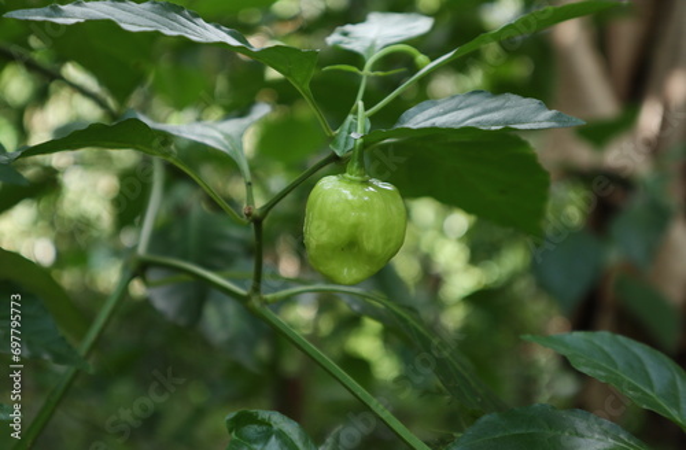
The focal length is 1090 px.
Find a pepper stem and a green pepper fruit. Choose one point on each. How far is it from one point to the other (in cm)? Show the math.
Pepper stem: pixel (358, 150), depth ≈ 39.2 cm
Green pepper fruit: pixel (353, 227), depth ≈ 38.5 cm
Offset across the image ≈ 2.8 cm
Depth offset = 39.2 - 38.5 = 0.7 cm
Total distance = √(offset across the image² + depth offset²) = √(2.8² + 0.7²) = 2.9 cm
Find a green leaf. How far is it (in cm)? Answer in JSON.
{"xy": [475, 115], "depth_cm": 38.1}
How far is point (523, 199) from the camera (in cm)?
49.1
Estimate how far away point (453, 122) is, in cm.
37.9
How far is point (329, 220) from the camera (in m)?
0.387
